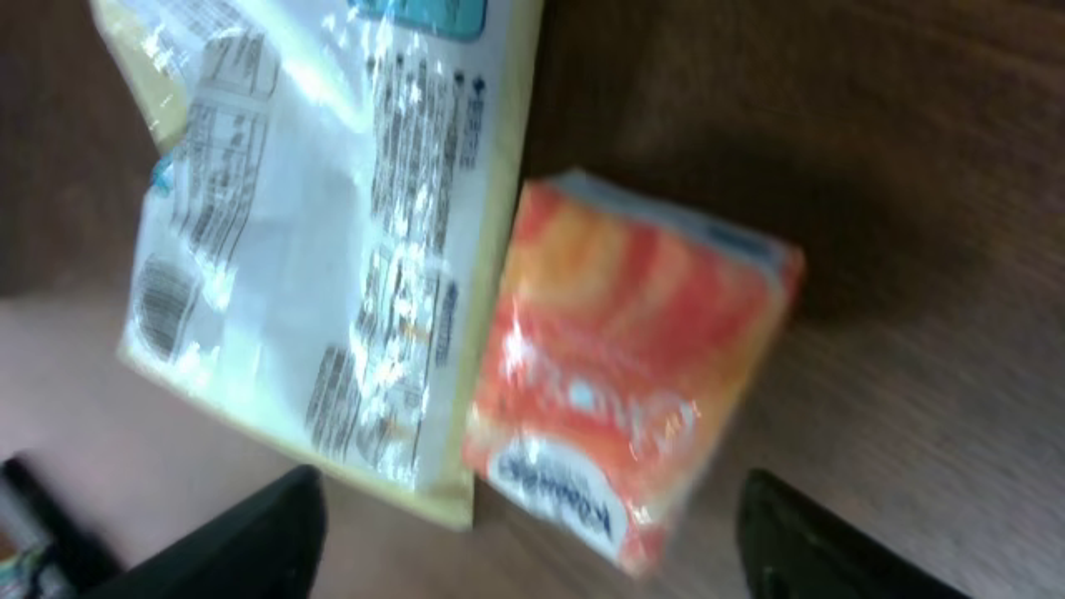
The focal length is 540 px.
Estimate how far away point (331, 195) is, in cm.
13.2
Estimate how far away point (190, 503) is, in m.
0.297
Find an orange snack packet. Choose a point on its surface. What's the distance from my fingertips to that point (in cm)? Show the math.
Where the fingertips would meet: pixel (526, 495), depth ~ 9.5 cm
Orange snack packet: pixel (649, 290), depth ~ 9.6 cm
Forward = object depth - fingertip depth = 9.6 - 9.5 = 0.1 cm
Right of the fingertips ~ 2.2 cm
Down from the fingertips ~ -3.6 cm
Total distance = sqrt(forward**2 + right**2 + down**2) = sqrt(0.1**2 + 2.2**2 + (-3.6)**2) = 4.2 cm
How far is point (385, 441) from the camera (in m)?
0.149
